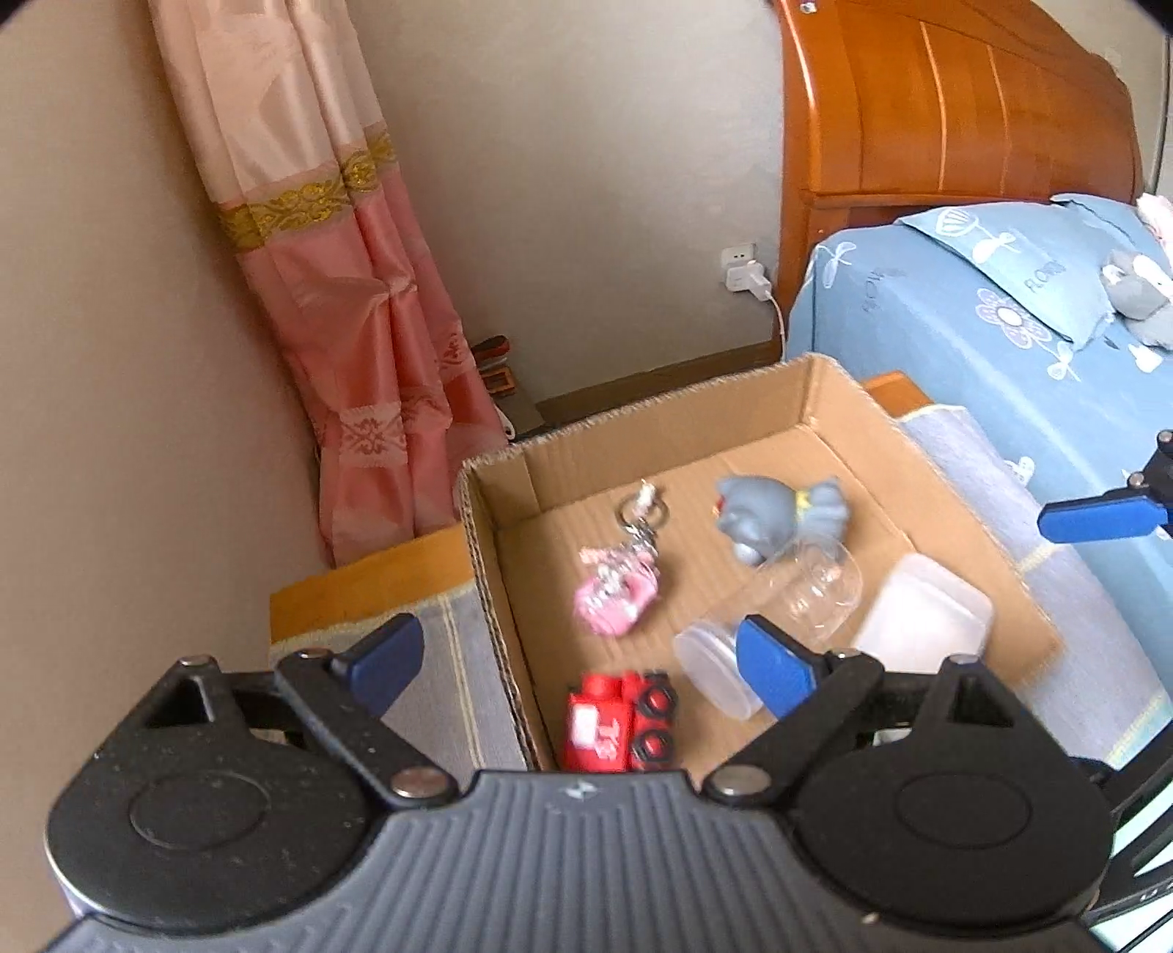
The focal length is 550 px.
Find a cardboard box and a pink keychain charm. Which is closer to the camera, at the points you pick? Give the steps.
Cardboard box: pixel (535, 501), depth ~ 34.4 cm
Pink keychain charm: pixel (613, 600), depth ~ 28.2 cm
Compare the depths: 28.2 < 34.4
Closer: pink keychain charm
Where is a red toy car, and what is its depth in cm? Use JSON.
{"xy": [621, 716], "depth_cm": 23.0}
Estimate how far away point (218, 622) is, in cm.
35.7
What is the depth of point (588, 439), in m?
0.33
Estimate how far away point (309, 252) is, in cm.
51.1
